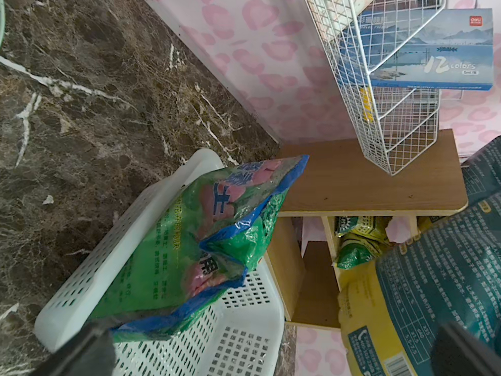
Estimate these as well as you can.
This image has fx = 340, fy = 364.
Q: Looking at the image, is the yellow-green fertilizer bag at (194, 257) situated on the gripper's left or right?
A: Left
Q: Along the approach direction, how far is the yellow-green fertilizer bag at (194, 257) past the fingertips? (Unit: meters)
A: 0.165 metres
